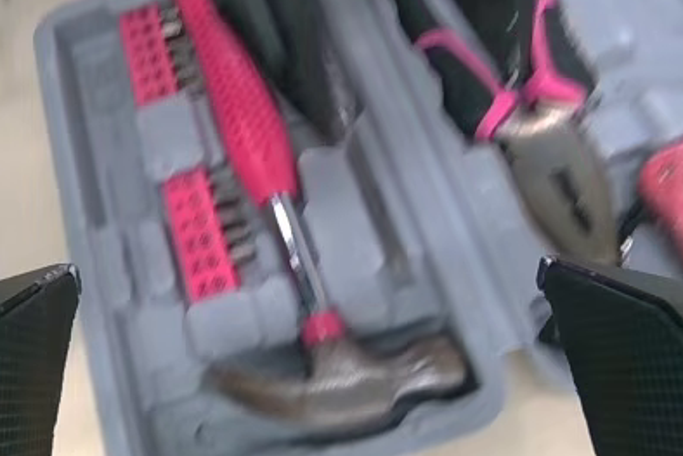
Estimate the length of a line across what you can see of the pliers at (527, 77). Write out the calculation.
Physical size ≈ 4.7 cm
Edges: (448, 113), (578, 55)
Size in the image = √((578 − 448)² + (113 − 55)²) = 142 px
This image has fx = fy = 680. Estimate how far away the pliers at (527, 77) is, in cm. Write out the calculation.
Depth = focal length × physical size / size in the image = 680 × 4.7 / 142 = 22.5 cm
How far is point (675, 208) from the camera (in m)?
0.205
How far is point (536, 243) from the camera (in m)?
0.213
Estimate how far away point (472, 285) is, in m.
0.206
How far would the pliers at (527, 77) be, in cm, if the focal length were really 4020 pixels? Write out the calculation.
Depth = focal length × physical size / size in the image = 4020 × 4.7 / 142 = 133.1 cm
